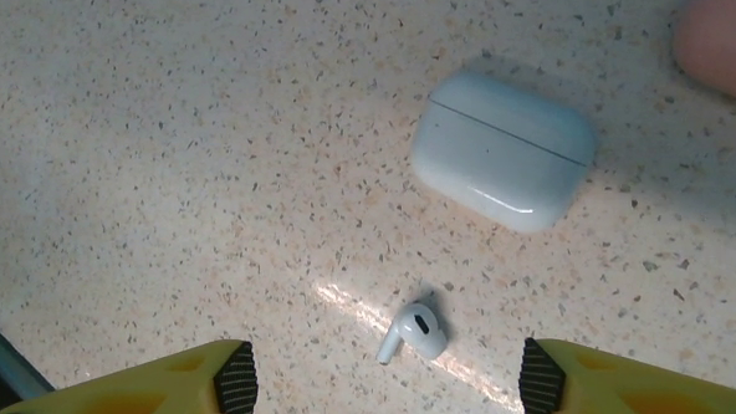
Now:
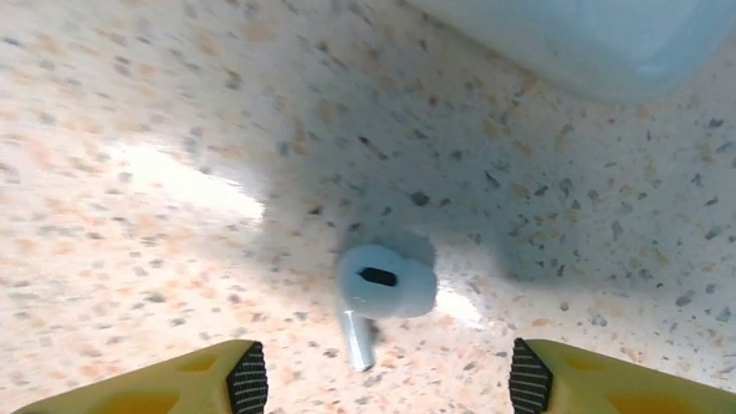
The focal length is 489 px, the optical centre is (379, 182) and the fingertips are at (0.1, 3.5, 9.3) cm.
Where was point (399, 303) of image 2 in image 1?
[423, 344]
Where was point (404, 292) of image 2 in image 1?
[427, 342]
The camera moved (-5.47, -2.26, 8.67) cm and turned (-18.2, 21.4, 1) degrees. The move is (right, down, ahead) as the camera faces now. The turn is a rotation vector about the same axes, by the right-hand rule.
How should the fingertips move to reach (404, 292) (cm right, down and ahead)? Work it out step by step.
Same point in image 1: (427, 342)
Lens distortion: small
Corrected for the turn = (427, 342) rotated by (18.2, -21.4, -1) degrees = (243, 183)
Disparity in x = 243 - 404 = -161 px
Pixels from centre = 243 - 379 = -136 px
Depth = (focal length * move right - pixels from centre * move ahead) / disparity = (489 * (-5.47) - (-136) * 8.67) / (-161) = (-2674.83 - (-1179.12)) / (-161) = -1495.71 / (-161) = 9.3 cm
Right of the camera = (x - centre x) * depth / focal length = (404 - 379) * 9.3 / 489 = 0.5 cm
Down from the camera = (y - centre y) * depth / focal length = (292 - 182) * 9.3 / 489 = 2.1 cm
Offset = (right, down, depth) - fingertips = (0.5, 2.1, 9.3) - (0.1, 3.5, 9.3) = (0.4, -1.4, 0.0) cm
Between the fingers? maybe
